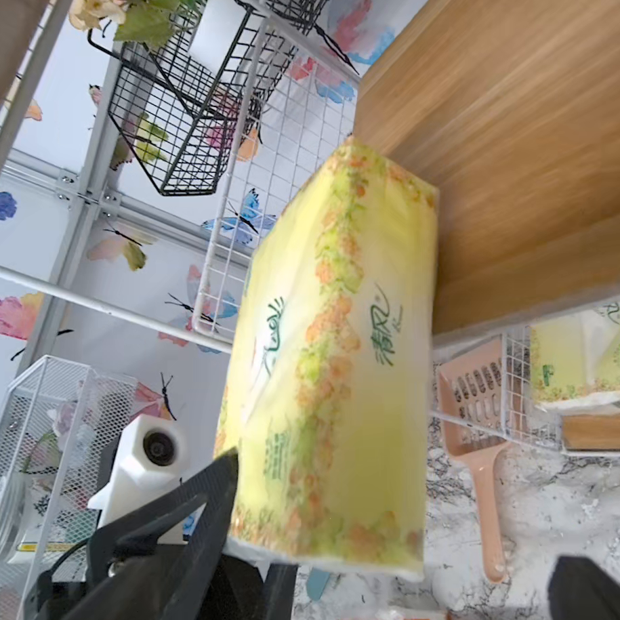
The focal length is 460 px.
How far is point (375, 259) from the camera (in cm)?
15.7
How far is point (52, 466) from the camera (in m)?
0.479
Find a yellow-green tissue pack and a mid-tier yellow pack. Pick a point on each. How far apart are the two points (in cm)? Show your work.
Yellow-green tissue pack: pixel (591, 348), depth ≈ 31.9 cm
Mid-tier yellow pack: pixel (329, 368), depth ≈ 13.8 cm
Offset in the image plane ≈ 17.8 cm
Depth offset = 31.9 - 13.8 = 18.1 cm
Distance = √(offset in the image plane² + depth offset²) = √(17.8² + 18.1²) = 25.4 cm
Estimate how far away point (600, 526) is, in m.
0.339
